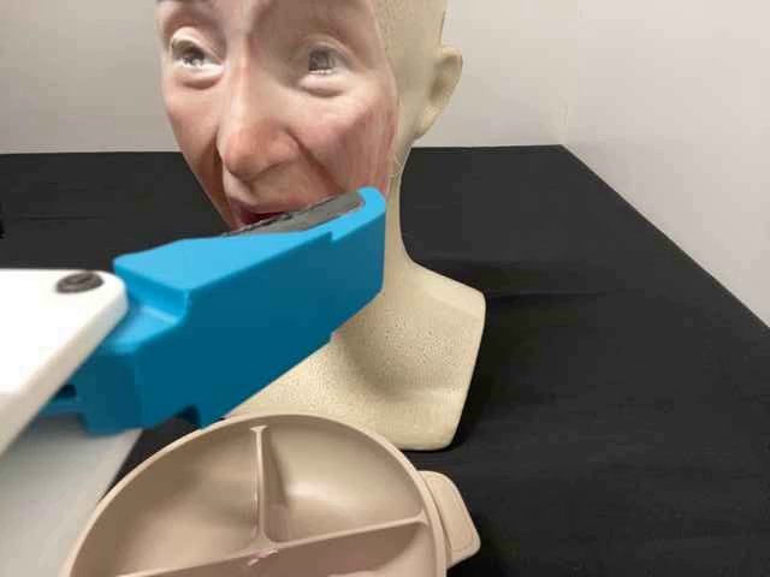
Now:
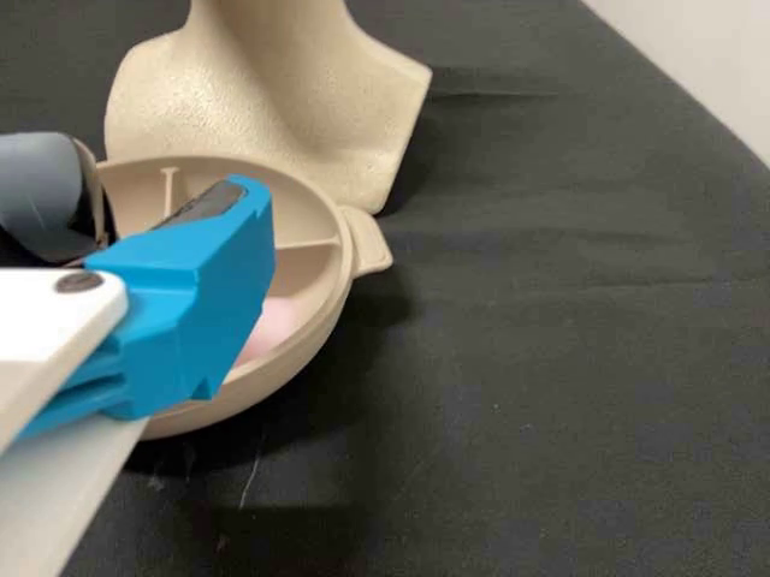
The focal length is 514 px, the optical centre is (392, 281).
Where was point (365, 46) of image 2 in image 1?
[427, 289]
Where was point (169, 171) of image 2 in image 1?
[258, 429]
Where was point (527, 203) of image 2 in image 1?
[592, 428]
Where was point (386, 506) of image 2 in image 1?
out of view
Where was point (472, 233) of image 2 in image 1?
[543, 470]
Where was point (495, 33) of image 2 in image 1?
[527, 221]
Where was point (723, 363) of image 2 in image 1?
out of view
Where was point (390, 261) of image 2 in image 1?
[478, 542]
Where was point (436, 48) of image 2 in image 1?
[475, 241]
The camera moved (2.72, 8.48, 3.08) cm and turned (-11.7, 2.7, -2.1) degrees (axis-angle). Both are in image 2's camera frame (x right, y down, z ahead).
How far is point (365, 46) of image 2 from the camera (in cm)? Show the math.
Same point in image 1: (427, 289)
Lens distortion: small
Without the rotation = (427, 289) rotated by (11.7, -2.7, 2.1) degrees = (405, 184)
Parallax in y = 184 − 46 = 138 px
Pixels from centre = 184 − 281 = -97 px
Depth = (focal length × move down − pixels from centre × move ahead) ÷ parallax = (514 × 8.48 − (-97) × 3.08) ÷ 138 = (4358.72 − (-298.76)) ÷ 138 = 4657.48 ÷ 138 = 33.7 cm
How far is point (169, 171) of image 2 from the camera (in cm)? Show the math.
Same point in image 1: (258, 429)
Lens distortion: small
Without the rotation = (258, 429) rotated by (11.7, -2.7, 2.1) degrees = (234, 316)
Parallax in y = 316 − 171 = 145 px
Pixels from centre = 316 − 281 = 35 px
Depth = (focal length × move down − pixels from centre × move ahead) ÷ parallax = (514 × 8.48 − 35 × 3.08) ÷ 145 = (4358.72 − 107.8) ÷ 145 = 4250.92 ÷ 145 = 29.3 cm
